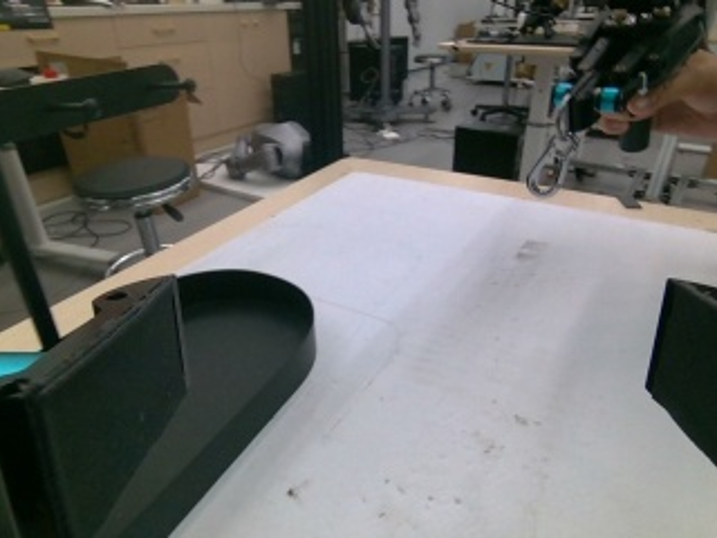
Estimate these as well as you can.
how much farther is the spot at (453, 110) compared to the spot at (101, 243)
Measure in m.
2.2
Which is farther away in this picture, the spot at (514, 196) or the spot at (160, 171)?
spot at (160, 171)
What is the depth value of the spot at (12, 344) (m)?
0.4
distance the spot at (399, 393) and the spot at (160, 171)
Measure in m.
1.2
Does the spot at (399, 393) appear deeper in the image than the spot at (352, 117)? Write 1 for yes and 0 for no.
0
